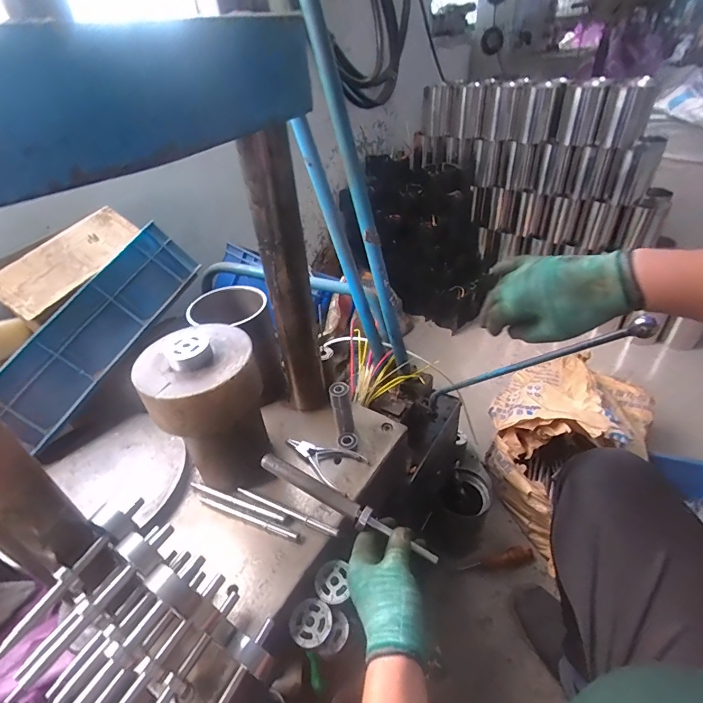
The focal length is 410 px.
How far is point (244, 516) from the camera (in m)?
0.568
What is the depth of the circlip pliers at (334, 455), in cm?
64.3
